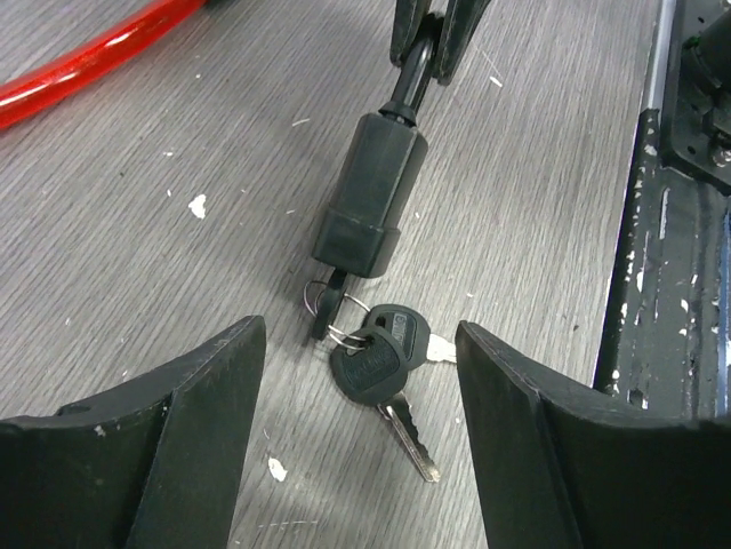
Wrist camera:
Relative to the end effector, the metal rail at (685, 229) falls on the right.
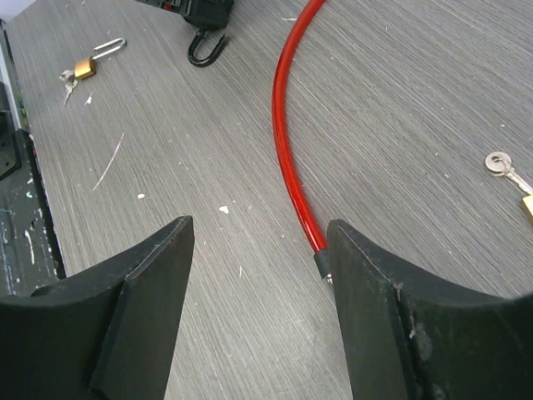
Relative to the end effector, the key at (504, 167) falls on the right.
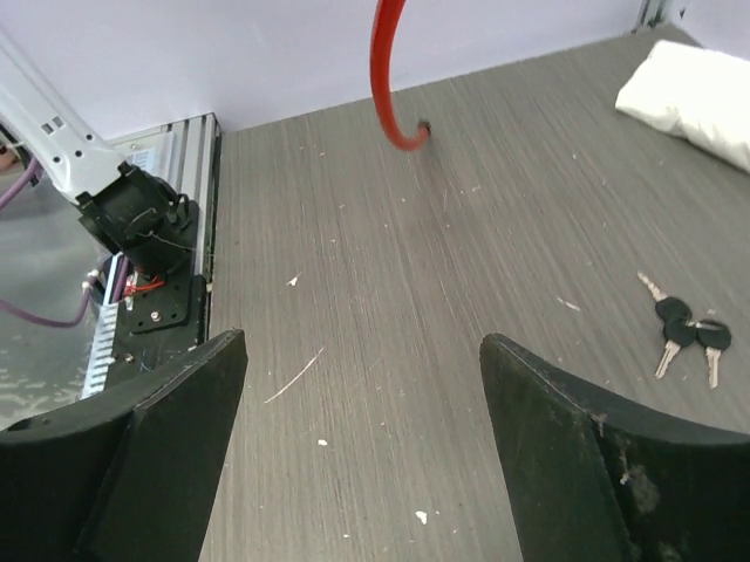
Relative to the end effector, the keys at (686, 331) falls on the right.
